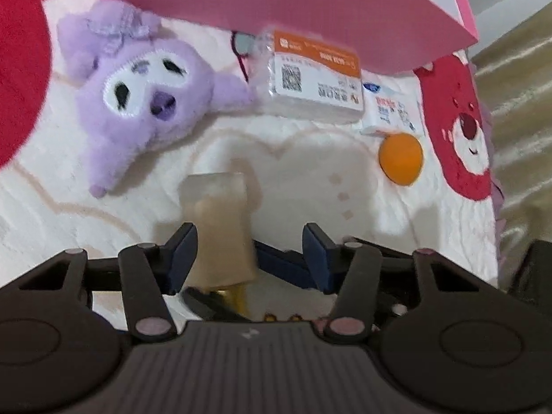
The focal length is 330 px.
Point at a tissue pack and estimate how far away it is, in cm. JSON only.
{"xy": [311, 79], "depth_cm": 21.6}
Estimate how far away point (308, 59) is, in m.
0.217
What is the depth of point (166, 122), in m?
0.162
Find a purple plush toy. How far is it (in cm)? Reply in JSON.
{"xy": [147, 92], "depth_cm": 15.5}
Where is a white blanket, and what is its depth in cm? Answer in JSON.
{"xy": [1, 234], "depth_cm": 13.2}
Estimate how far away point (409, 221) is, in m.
0.275
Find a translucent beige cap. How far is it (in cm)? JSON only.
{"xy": [220, 229], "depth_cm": 15.9}
